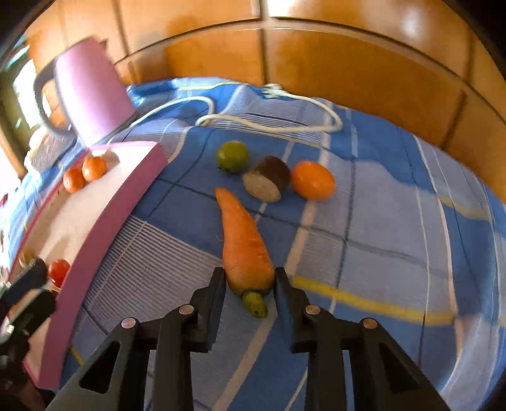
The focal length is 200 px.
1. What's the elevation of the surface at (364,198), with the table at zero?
Roughly 0.000 m.
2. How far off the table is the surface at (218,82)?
Roughly 0.036 m.
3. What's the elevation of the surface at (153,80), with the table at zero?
Roughly 0.061 m.
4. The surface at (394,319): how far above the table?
Roughly 0.000 m.
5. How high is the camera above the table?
Roughly 0.135 m.
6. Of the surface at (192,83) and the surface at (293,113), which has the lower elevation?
The surface at (293,113).
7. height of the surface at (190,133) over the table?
Roughly 0.018 m.
